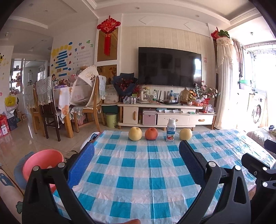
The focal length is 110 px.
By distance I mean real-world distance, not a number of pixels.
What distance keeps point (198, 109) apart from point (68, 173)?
6.443ft

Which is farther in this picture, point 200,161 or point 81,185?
point 81,185

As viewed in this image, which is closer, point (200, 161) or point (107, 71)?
point (200, 161)

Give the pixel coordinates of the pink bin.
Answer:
[42, 163]

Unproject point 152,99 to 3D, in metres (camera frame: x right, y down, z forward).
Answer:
(0.293, -0.238, 1.832)

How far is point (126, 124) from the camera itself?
1.74m

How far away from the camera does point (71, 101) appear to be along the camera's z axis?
1.38 meters

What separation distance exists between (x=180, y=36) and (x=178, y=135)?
1.96 m

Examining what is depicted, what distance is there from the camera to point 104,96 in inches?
66.54

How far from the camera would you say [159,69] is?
1.72 metres

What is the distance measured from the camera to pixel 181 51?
1.58 metres

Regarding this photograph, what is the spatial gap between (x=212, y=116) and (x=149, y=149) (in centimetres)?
171.8

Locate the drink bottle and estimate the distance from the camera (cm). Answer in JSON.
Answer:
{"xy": [171, 130], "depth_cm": 56.1}

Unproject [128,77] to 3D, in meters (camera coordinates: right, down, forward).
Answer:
(-0.138, -0.607, 1.768)

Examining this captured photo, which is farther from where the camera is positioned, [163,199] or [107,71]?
[107,71]

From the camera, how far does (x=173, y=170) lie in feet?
1.17

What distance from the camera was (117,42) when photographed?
1670 mm

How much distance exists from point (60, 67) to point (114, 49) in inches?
57.99

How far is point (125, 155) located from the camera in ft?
1.52
